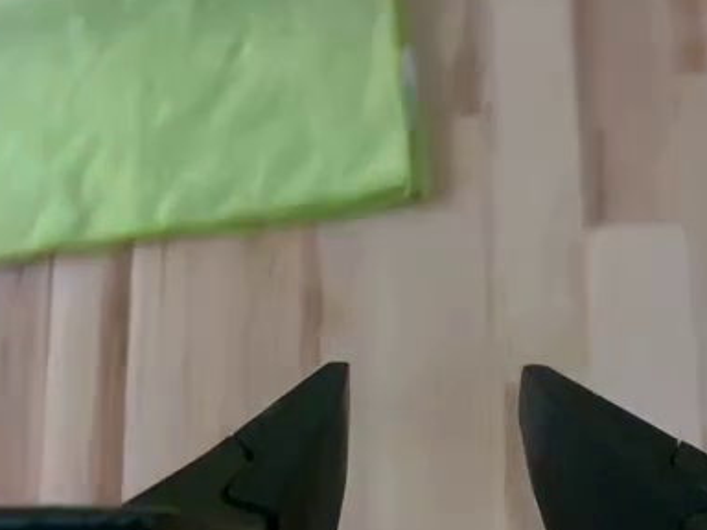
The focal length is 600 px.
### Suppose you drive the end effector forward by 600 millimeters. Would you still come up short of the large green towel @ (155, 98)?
no

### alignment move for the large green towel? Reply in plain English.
In the wrist camera view, aligning the jaws with the large green towel takes a move of 135 millimeters to the left and 44 millimeters up.

